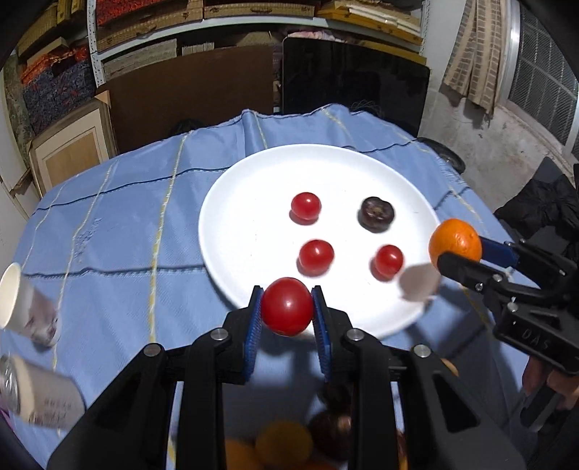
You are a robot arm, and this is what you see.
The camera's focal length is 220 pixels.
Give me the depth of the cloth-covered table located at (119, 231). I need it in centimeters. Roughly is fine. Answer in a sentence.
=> The camera is 23 cm from the cloth-covered table located at (119, 231).
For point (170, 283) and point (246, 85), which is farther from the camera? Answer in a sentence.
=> Point (246, 85) is farther.
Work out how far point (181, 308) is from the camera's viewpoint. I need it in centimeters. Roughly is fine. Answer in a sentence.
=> I'd say 18 cm.
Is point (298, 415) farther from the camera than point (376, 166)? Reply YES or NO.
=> NO
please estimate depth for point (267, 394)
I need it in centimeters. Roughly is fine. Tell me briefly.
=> Around 14 cm.
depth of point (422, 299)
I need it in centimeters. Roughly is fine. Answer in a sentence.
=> It's roughly 16 cm from the lens.
